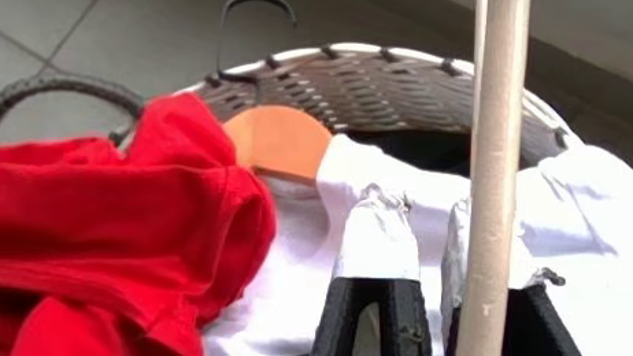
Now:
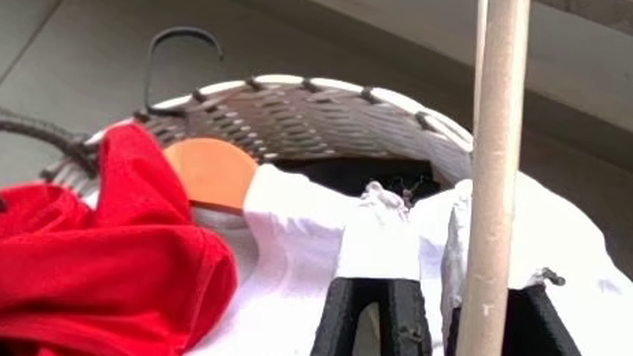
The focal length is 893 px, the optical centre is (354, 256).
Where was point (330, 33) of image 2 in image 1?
[398, 4]
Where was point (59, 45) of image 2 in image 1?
[123, 8]
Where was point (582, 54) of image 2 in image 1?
out of view
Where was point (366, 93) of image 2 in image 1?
[446, 65]
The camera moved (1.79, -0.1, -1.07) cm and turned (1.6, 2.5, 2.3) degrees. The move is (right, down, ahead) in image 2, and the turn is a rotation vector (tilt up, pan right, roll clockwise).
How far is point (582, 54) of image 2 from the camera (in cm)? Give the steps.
Match in image 1: out of view, so can't triangulate
Depth ≈ 64.4 cm
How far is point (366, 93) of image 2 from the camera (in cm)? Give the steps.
Match in image 1: (446, 65)
Lens distortion: small
Without the rotation = (446, 65) rotated by (-1.6, -2.5, -2.3) degrees = (399, 89)
Parallax in x = 399 − 366 = 33 px
Pixels from centre = 399 − 354 = 45 px
Depth = (focal length × move right − pixels from centre × move ahead) / parallax = (893 × 1.79 − 45 × (-1.07)) / 33 = (1598.47 − (-48.15)) / 33 = 1646.62 / 33 = 49.9 cm
